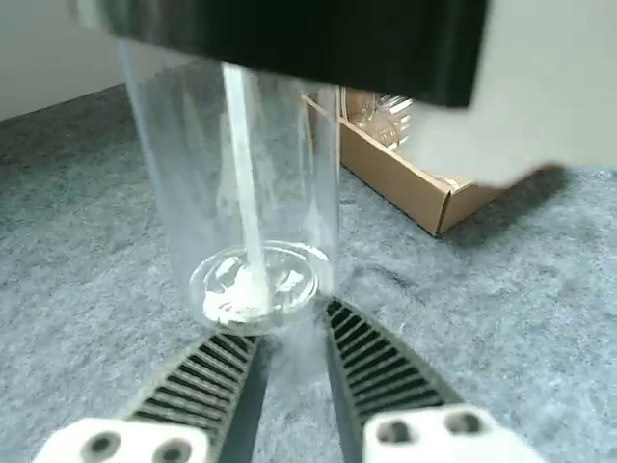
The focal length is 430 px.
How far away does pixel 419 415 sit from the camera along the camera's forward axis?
0.078 m

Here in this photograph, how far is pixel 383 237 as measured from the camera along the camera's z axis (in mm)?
305

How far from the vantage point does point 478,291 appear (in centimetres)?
27.2

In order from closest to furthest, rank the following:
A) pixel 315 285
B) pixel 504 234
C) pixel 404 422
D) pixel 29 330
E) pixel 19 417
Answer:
pixel 404 422 → pixel 315 285 → pixel 19 417 → pixel 29 330 → pixel 504 234

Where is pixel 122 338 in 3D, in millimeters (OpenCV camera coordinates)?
(-110, 63, 259)

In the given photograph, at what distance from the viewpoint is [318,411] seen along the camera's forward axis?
22.7 centimetres

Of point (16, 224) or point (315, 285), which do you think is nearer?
point (315, 285)

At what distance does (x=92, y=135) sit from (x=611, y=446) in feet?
1.442

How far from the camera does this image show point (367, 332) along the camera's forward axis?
10.8 cm

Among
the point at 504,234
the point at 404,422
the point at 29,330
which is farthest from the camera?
the point at 504,234

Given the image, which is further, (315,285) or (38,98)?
(38,98)

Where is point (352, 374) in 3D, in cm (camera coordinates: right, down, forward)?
(0.9, 3.1, 9.5)

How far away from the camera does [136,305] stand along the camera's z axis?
0.899 feet

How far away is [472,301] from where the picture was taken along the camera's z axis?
26.8cm

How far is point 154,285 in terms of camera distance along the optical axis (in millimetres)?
283

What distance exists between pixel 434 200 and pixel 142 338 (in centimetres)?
20.0

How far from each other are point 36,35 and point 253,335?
0.409m

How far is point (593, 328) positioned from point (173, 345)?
24.4 centimetres

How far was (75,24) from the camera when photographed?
39.8cm

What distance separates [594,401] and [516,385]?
3.9cm

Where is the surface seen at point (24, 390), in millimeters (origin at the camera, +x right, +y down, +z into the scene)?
(-156, 87, 239)

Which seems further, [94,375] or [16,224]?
[16,224]

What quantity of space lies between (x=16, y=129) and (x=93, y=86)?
0.271ft
